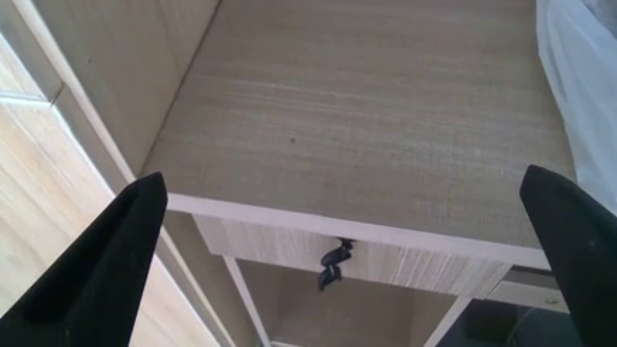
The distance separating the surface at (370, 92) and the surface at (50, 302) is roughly 312 mm.
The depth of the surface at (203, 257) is 457 mm.
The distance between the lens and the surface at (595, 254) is 95 mm.
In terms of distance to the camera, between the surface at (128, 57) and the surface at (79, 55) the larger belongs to the surface at (128, 57).
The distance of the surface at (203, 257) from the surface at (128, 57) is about 231 mm.
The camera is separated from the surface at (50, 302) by 82 mm.
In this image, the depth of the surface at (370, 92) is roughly 366 mm.
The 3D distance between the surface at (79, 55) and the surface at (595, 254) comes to 246 mm.
